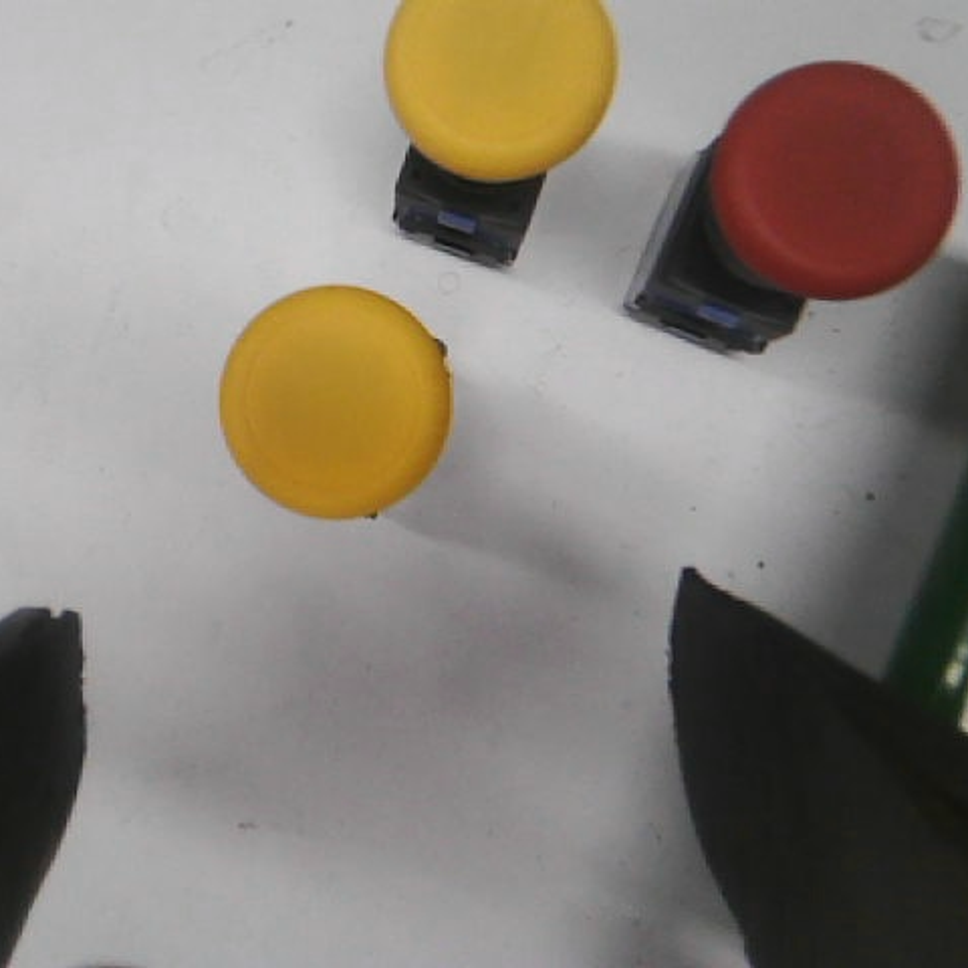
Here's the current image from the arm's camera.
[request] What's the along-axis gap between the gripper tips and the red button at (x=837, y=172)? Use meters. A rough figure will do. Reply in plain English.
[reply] In the gripper's forward direction, the gap from the tips to the red button at (x=837, y=172) measures 0.06 m.
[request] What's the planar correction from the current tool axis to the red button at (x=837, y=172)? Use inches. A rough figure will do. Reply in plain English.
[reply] The alignment correction needed for the red button at (x=837, y=172) in the tool frame is 3 in right and 2 in up.
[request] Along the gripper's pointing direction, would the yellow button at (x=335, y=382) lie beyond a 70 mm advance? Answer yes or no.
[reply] No
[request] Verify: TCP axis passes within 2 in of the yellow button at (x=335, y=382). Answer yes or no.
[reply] Yes
